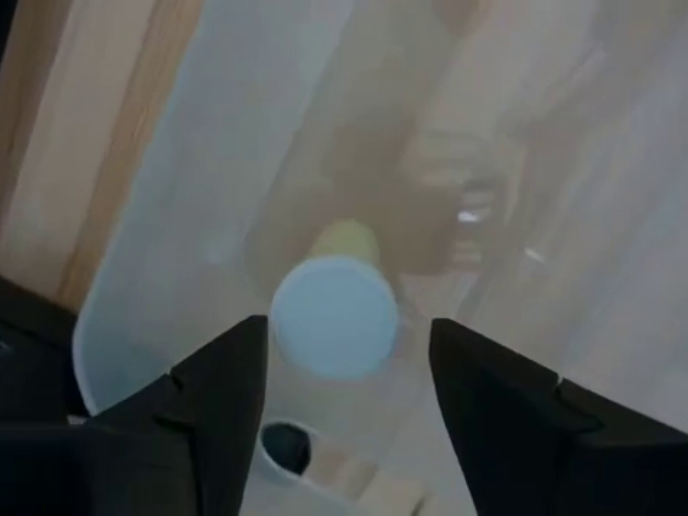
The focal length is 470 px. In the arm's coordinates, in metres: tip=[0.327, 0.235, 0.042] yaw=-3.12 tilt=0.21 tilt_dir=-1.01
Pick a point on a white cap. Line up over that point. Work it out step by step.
White cap: pixel (330, 310)
Going straight down, the gripper lands at: (358, 342)
Offset right in the image ≈ -0.006 m
Offset up in the image ≈ 0.010 m
Image right, in the arm's axes = (cos(yaw), sin(yaw)) = (cos(-3.12), sin(-3.12)) = (-1.000, -0.022)
Image up, in the arm's axes = (-sin(yaw), cos(yaw)) = (0.022, -1.000)
Move = offset right × image right + offset up × image up = -0.006 × (-1.000, -0.022) + 0.010 × (0.022, -1.000) = (0.006, -0.010) m
Goal = tip + move = (0.327, 0.235) + (0.006, -0.010) = (0.333, 0.225) m
Length of the move = √(0.006² + (-0.010)²) = 0.012 m
Lined up to begin with (within 0.02 m)? 0.012 < 0.02, so yes
